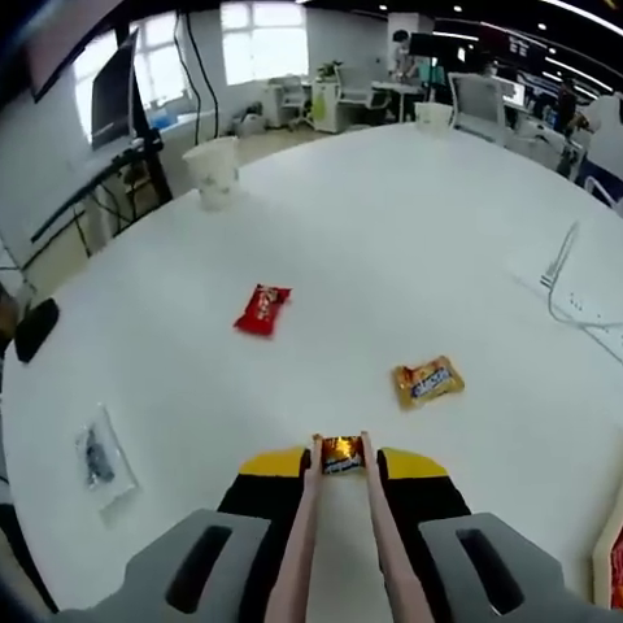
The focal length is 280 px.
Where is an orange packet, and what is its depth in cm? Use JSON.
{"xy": [428, 382], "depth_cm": 16.1}
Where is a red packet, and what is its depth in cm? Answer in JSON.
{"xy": [262, 309], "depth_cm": 19.3}
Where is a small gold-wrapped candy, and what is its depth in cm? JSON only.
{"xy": [342, 453], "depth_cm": 12.6}
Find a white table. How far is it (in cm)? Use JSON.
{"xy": [444, 234], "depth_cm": 26.9}
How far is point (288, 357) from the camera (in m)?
0.181
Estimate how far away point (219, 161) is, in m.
0.268
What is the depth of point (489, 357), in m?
0.178
